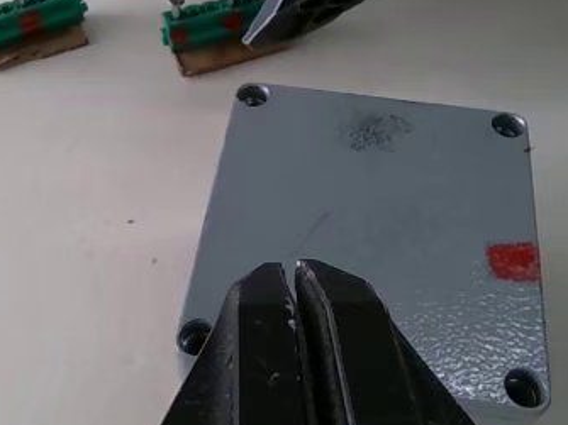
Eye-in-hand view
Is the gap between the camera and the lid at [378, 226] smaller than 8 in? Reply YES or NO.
YES

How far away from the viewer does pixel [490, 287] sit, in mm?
140

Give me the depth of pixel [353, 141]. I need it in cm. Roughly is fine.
16

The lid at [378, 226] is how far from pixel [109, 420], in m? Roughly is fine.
0.09

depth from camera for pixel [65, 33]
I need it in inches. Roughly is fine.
10

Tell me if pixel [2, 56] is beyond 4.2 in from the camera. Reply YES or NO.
YES

